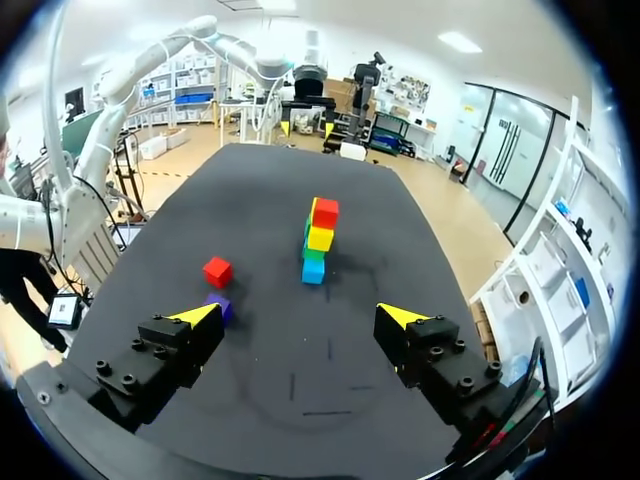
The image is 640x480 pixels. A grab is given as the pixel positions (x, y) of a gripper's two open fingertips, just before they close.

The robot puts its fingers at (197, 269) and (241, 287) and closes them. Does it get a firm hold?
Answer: Yes

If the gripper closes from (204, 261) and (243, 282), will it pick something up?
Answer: Yes

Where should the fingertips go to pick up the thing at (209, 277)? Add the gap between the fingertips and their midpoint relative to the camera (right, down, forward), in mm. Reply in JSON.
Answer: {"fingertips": [[206, 261], [231, 294]], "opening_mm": 75, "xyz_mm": [-132, 67, 293]}

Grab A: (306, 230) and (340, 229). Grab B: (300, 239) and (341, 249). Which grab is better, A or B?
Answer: A

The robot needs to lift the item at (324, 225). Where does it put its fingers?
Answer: [[303, 222], [340, 228]]

